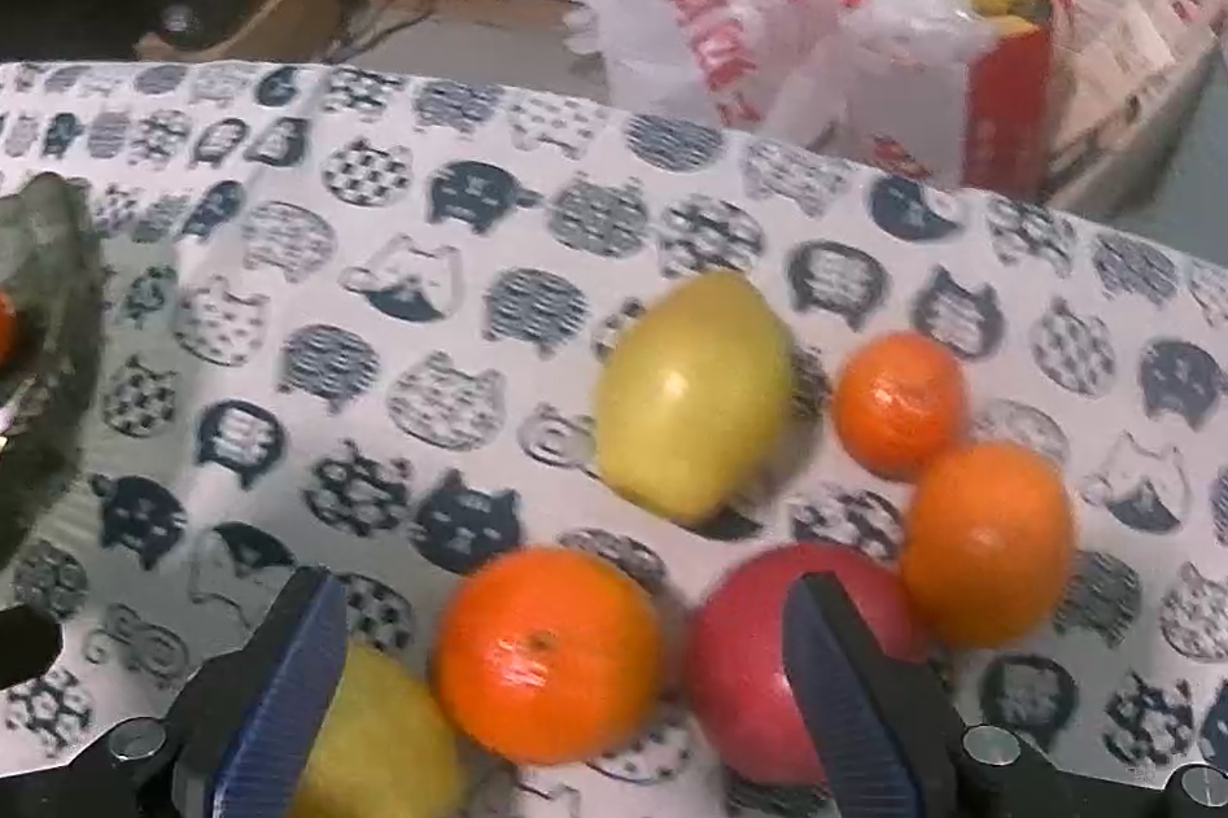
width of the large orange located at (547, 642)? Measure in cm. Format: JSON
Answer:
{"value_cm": 6.5}
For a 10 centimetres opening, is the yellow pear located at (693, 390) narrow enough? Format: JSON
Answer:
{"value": true}
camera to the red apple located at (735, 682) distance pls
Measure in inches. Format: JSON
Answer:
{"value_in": 7.9}
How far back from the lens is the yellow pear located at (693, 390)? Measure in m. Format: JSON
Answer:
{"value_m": 0.234}
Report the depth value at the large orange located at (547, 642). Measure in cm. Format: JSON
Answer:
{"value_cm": 20.9}
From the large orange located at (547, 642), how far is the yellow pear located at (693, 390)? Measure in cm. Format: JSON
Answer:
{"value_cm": 8.4}
